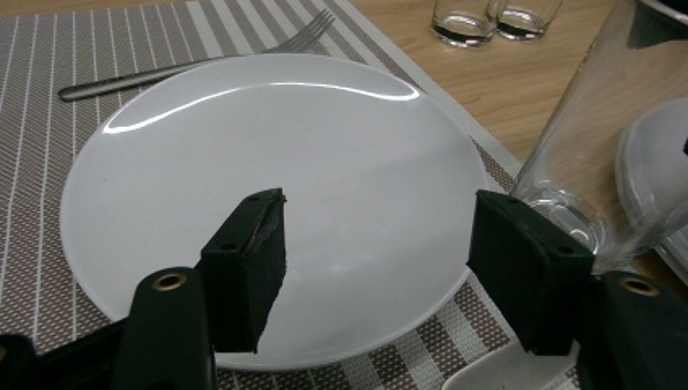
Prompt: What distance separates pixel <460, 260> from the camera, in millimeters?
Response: Around 150 mm.

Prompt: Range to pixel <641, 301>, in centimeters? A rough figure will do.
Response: Around 6 cm.

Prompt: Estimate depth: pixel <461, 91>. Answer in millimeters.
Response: Around 263 mm.

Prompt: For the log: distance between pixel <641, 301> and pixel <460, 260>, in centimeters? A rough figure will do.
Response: Around 9 cm.

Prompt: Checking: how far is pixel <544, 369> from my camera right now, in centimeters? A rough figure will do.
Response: Around 14 cm.

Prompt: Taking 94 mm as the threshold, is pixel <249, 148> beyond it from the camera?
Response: Yep.

